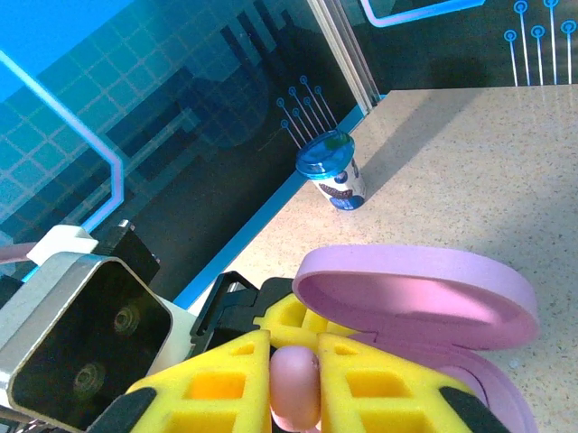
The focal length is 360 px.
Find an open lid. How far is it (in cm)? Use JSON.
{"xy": [415, 292], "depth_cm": 9.5}
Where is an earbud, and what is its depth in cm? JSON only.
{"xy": [293, 386], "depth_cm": 7.6}
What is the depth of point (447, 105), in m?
0.63
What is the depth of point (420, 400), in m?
0.06
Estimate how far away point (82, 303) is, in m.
0.09
